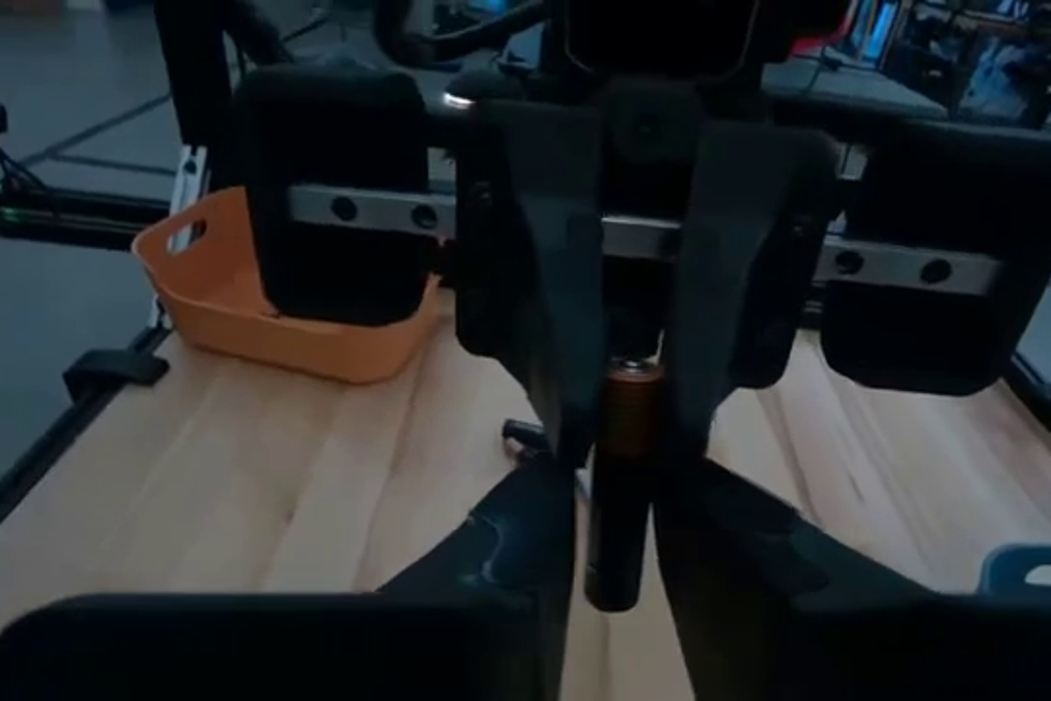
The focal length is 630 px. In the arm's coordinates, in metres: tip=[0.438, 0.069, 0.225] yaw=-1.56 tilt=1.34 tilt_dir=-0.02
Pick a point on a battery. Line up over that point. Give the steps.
Battery: pixel (619, 458)
Spot straight below the gripper: (609, 461)
Error right in the image: about 0.000 m
Error up in the image: about -0.008 m
Image right, in the arm's axes = (cos(yaw), sin(yaw)) = (cos(-1.56), sin(-1.56)) = (0.011, -1.000)
Image up, in the arm's axes = (-sin(yaw), cos(yaw)) = (1.000, 0.011)
Move = error right * image right + error up * image up = 0.000 * (0.011, -1.000) + (-0.008) * (1.000, 0.011) = (-0.008, 0.000) m
Target = tip + move = (0.438, 0.069) + (-0.008, 0.000) = (0.430, 0.069) m
Distance to move = sqrt((-0.008)^2 + 0.000^2) = 0.008 m
Lined up before moving (within 0.02 m)? 0.008 < 0.02, so yes
